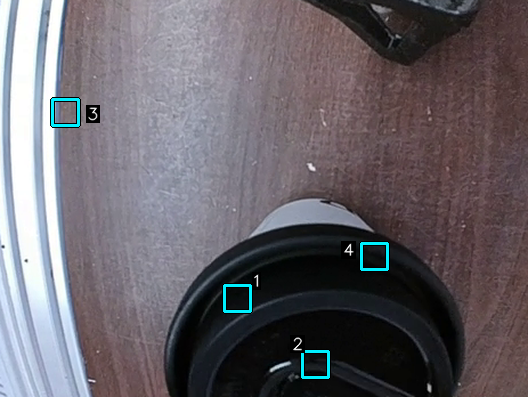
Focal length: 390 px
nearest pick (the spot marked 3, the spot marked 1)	the spot marked 1
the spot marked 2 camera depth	0.088 meters
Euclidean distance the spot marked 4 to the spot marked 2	0.031 meters
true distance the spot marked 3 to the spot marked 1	0.183 meters
